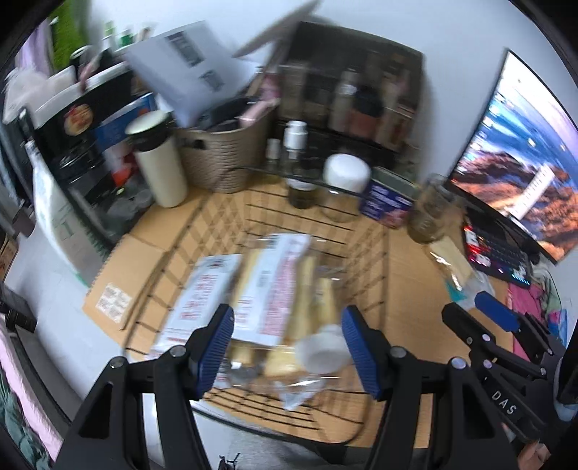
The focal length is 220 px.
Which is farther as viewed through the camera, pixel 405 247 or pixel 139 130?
pixel 405 247

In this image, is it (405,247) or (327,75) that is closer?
(327,75)

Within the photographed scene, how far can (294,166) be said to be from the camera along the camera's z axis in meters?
0.34

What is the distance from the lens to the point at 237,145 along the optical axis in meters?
0.31

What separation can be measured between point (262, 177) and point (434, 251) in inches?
13.97

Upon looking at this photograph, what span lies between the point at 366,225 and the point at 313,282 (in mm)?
198

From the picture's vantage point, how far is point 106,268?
27.4cm

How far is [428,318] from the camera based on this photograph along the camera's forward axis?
28.1 cm

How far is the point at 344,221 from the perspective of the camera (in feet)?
1.22

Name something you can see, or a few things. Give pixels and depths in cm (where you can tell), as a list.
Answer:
- small white toy (322,351): 15.7 cm
- notebook (119,289): 26.0 cm
- pump bottle (296,159): 34.3 cm
- cream flask (163,170): 29.7 cm
- black wire basket (369,260)
- glass (430,213)

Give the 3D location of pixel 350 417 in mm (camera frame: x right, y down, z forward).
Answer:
(77, 214, 198)

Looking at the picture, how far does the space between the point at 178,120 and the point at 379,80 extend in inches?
13.60

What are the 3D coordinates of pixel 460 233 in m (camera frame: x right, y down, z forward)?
(0.405, -0.020, 0.400)

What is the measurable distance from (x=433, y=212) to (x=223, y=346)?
39.0 cm

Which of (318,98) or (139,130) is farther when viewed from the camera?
(318,98)

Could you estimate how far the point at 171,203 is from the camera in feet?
1.16

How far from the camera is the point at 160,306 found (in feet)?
0.86

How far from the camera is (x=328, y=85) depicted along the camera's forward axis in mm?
297
